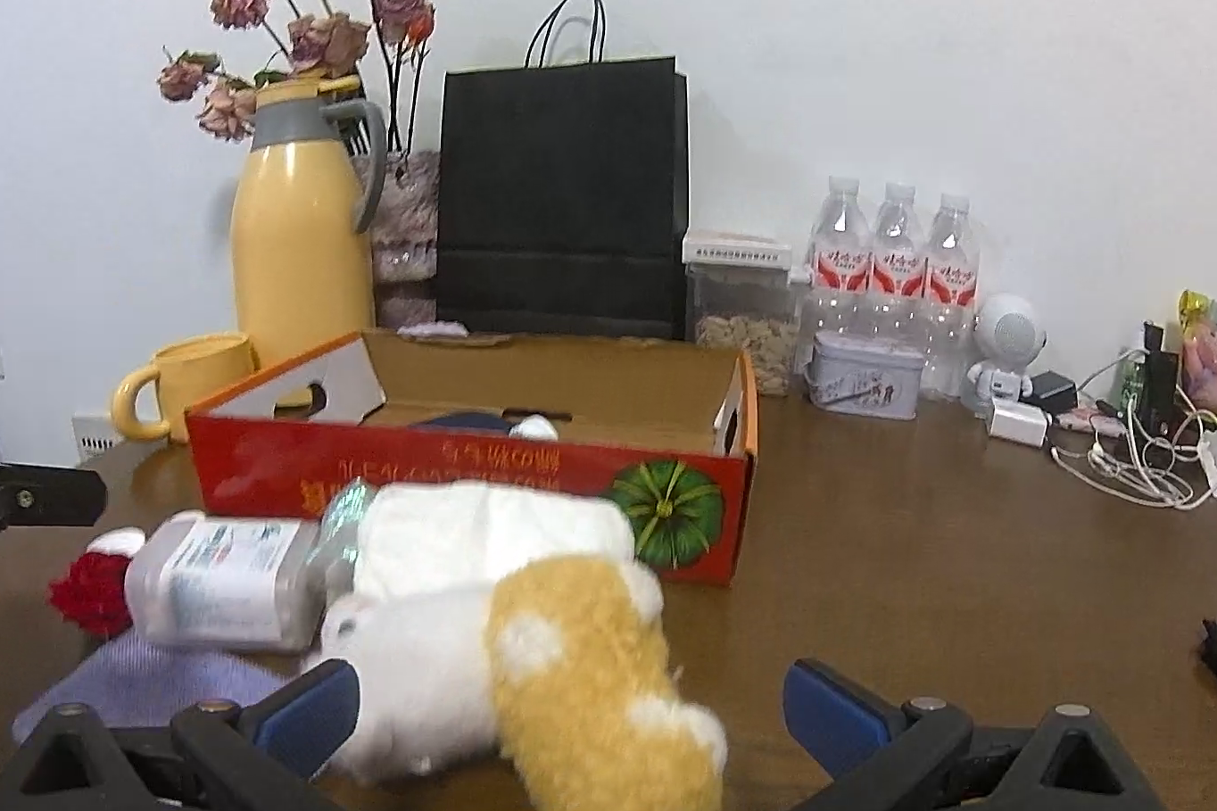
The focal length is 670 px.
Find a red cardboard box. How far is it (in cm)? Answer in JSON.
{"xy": [657, 423], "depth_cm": 52.0}
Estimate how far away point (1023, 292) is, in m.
0.59
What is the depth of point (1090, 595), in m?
0.30
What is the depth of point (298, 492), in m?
0.35
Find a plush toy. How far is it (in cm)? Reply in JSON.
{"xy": [622, 765], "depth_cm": 16.2}
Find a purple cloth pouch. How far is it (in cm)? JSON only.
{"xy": [131, 680], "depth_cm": 23.6}
